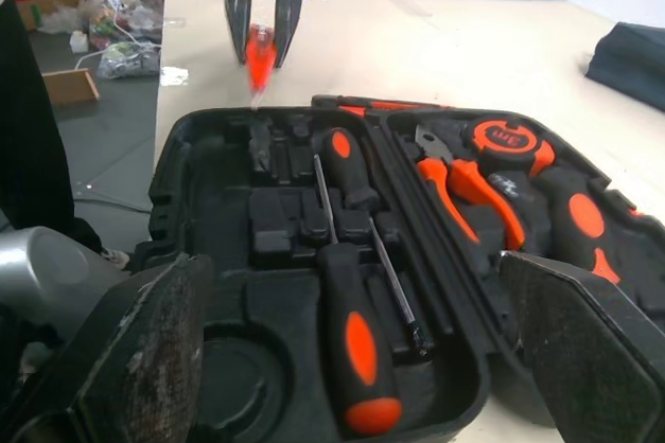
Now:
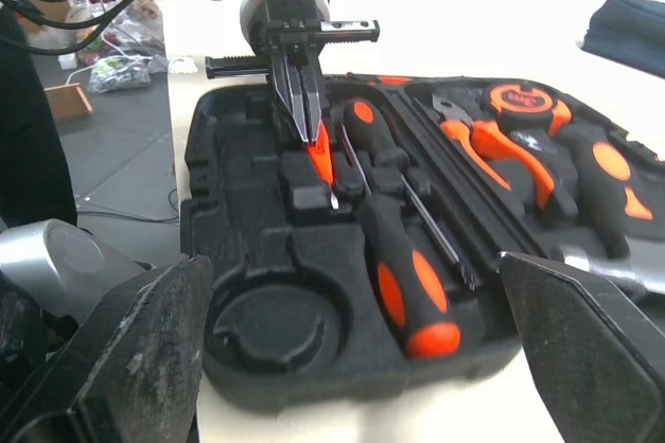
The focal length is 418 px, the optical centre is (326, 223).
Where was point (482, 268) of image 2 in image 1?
[436, 329]
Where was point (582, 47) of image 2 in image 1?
[586, 74]
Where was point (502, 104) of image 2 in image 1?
[484, 141]
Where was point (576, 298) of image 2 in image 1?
on the gripper
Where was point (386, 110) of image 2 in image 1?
[366, 143]
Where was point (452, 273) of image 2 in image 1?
[406, 333]
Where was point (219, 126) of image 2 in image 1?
[192, 153]
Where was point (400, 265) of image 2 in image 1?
[350, 326]
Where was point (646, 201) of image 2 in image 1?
[615, 263]
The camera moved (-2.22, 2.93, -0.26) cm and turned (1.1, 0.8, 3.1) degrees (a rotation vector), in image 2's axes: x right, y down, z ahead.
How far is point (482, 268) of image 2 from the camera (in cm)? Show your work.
Same point in image 1: (436, 329)
Lens distortion: small
Corrected for the turn = (436, 329) rotated by (-1.1, -0.8, -3.1) degrees = (436, 331)
Shift in y = 331 - 268 = 63 px
Pixels from centre = 331 - 223 = 108 px
Depth = (focal length * move down - pixels from centre * move ahead) / shift = (418 * 2.93 - 108 * (-0.26)) / 63 = (1224.74 - (-28.08)) / 63 = 1252.82 / 63 = 19.9 cm
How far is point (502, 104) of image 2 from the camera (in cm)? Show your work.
Same point in image 1: (484, 141)
Lens distortion: small
Corrected for the turn = (484, 141) rotated by (-1.1, -0.8, -3.1) degrees = (472, 142)
Shift in y = 142 - 104 = 38 px
Pixels from centre = 142 - 223 = -81 px
Depth = (focal length * move down - pixels from centre * move ahead) / shift = (418 * 2.93 - (-81) * (-0.26)) / 38 = (1224.74 - 21.06) / 38 = 1203.68 / 38 = 31.7 cm
